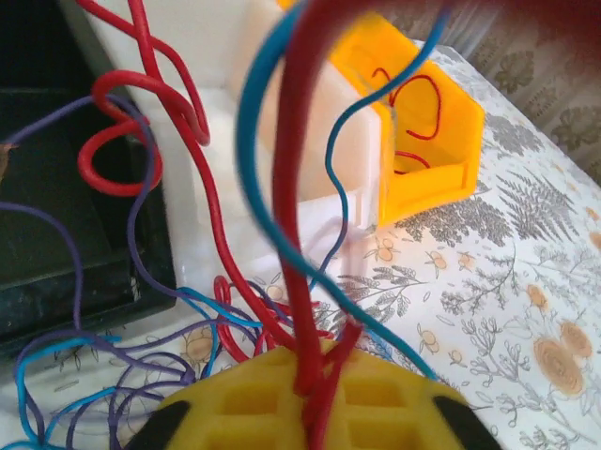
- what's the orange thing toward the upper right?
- an open plastic bin
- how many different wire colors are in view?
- There are three wire colors.
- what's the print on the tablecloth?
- leaves and flowers
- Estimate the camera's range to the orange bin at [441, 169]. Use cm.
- 25.8 cm
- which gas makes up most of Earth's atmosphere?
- nitrogen
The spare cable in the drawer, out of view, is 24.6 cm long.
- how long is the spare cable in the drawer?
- 24.6 cm
